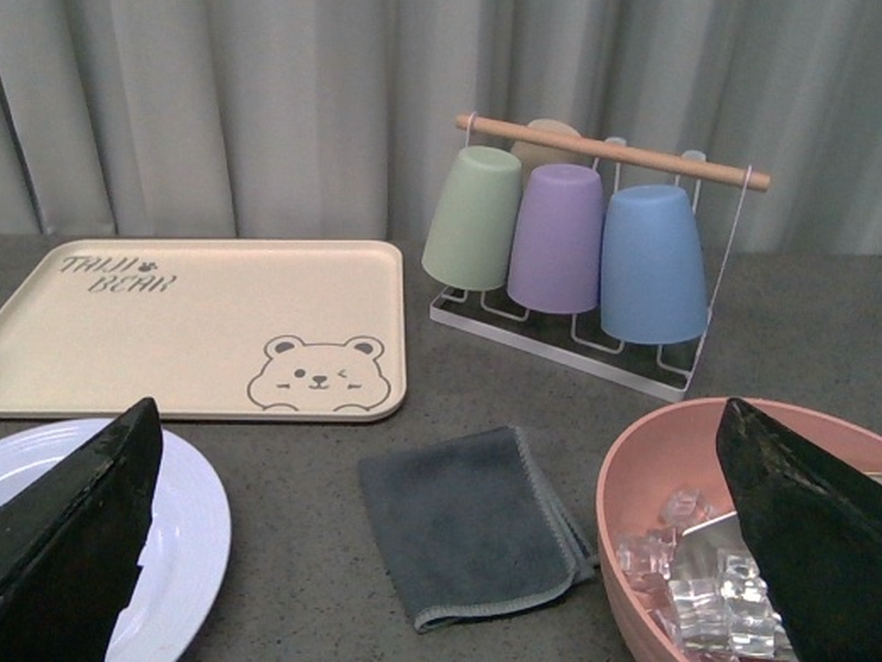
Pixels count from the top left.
Comparing how far the cup rack and the grey cloth are from the camera, the nearer is the grey cloth.
The real-world width of the grey cloth is close to 12.0 cm.
